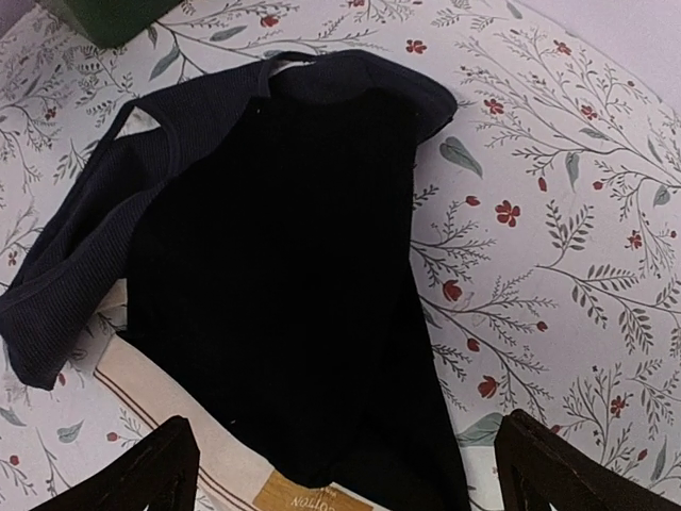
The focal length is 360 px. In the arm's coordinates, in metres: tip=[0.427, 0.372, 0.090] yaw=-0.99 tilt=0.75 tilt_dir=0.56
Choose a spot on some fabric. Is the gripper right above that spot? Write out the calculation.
Fabric: pixel (342, 405)
Where the gripper would land: (343, 414)
Gap right in the image ≈ -0.001 m
Gap up in the image ≈ 0.004 m
Image right, in the arm's axes = (cos(yaw), sin(yaw)) = (cos(-0.99), sin(-0.99)) = (0.549, -0.836)
Image up, in the arm's axes = (-sin(yaw), cos(yaw)) = (0.836, 0.549)
Move = gap right × image right + gap up × image up = -0.001 × (0.549, -0.836) + 0.004 × (0.836, 0.549) = (0.003, 0.003) m
Target = tip + move = (0.427, 0.372) + (0.003, 0.003) = (0.430, 0.375) m
Length of the move = √(0.003² + 0.003²) = 0.004 m
Lined up (within 0.02 m)? 0.004 < 0.02, so yes
